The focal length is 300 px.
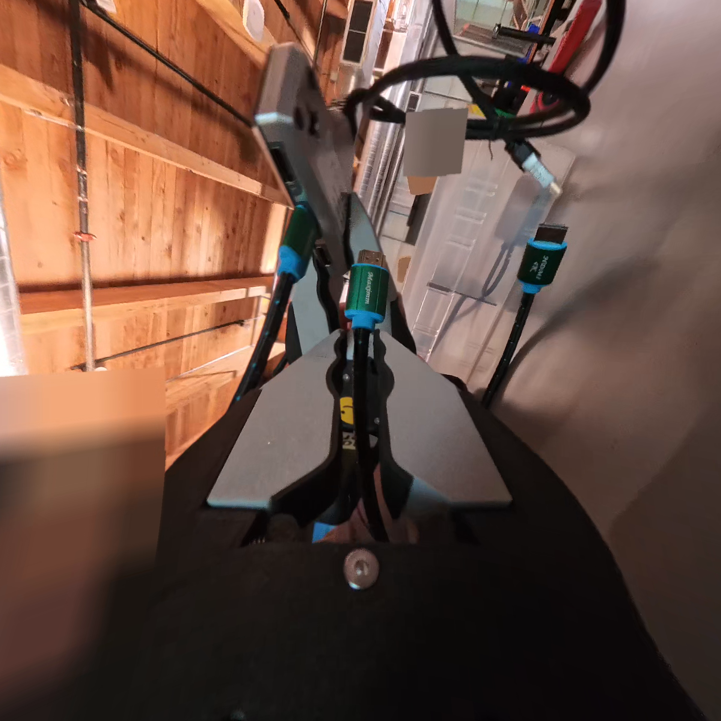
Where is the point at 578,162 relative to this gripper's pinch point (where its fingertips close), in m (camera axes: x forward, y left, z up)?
(0.089, -0.175, 0.145)

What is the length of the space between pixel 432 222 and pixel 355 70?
5072mm

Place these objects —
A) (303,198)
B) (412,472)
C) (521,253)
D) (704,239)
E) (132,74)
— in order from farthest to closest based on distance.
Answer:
1. (132,74)
2. (521,253)
3. (303,198)
4. (704,239)
5. (412,472)

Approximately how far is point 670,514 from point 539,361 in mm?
116

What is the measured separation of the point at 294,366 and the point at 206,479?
0.154 ft

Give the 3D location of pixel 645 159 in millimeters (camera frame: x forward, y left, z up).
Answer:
(147, -139, 98)

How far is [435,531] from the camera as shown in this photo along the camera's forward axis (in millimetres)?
58

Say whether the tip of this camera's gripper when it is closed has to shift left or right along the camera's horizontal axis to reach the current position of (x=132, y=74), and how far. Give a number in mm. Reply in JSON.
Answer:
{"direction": "left", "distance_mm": 1709}

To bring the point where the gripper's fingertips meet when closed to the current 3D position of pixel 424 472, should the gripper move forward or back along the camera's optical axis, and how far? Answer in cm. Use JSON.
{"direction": "back", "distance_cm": 8.3}

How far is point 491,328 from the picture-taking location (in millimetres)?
321

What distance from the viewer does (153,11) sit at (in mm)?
2255

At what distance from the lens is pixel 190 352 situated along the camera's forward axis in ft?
12.834

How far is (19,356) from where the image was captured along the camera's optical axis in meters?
1.525

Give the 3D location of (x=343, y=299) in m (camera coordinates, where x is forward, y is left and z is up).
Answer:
(0.371, 0.021, 0.075)

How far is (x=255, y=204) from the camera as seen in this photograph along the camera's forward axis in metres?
4.126

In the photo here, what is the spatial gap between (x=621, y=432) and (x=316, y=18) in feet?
19.765

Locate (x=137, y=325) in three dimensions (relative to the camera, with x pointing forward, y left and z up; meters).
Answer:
(3.038, 2.238, 0.353)

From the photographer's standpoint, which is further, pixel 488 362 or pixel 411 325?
pixel 411 325

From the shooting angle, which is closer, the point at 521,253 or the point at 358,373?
the point at 358,373

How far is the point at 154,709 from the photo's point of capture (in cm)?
3.7

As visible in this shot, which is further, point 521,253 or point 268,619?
point 521,253

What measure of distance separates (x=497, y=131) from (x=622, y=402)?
0.167m

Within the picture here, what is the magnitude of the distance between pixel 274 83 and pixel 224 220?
423.9 centimetres

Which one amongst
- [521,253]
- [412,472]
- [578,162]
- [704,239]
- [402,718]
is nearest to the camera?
[402,718]

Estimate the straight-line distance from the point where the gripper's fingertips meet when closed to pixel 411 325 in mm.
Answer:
184

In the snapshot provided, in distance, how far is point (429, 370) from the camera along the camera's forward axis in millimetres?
104

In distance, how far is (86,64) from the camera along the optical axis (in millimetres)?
1997
